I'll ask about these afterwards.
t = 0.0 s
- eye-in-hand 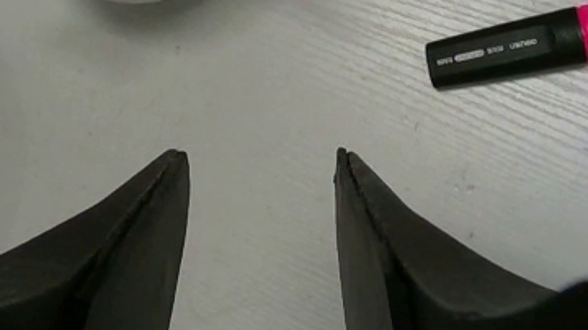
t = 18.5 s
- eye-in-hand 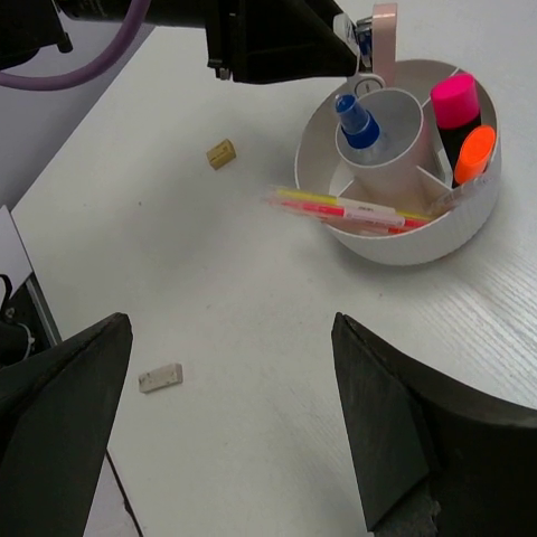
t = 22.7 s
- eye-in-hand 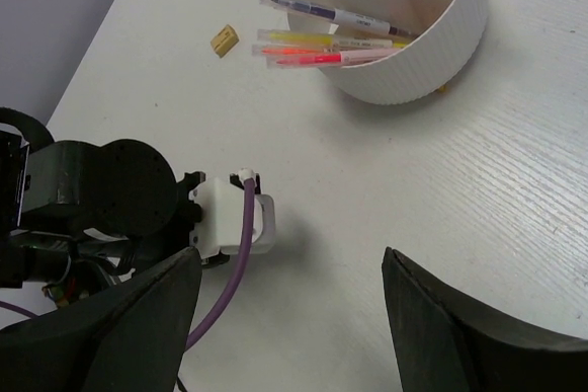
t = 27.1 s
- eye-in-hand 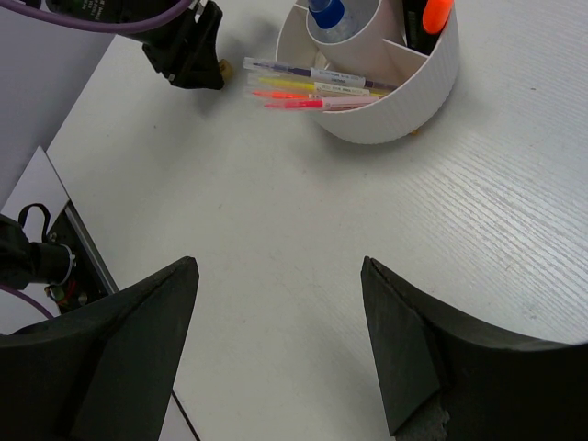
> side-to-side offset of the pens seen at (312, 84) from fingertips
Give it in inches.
right by 0.8 inches
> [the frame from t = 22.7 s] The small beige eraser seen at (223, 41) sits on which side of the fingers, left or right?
left
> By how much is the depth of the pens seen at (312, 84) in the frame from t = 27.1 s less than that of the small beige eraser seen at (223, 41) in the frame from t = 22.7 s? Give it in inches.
7.8 inches
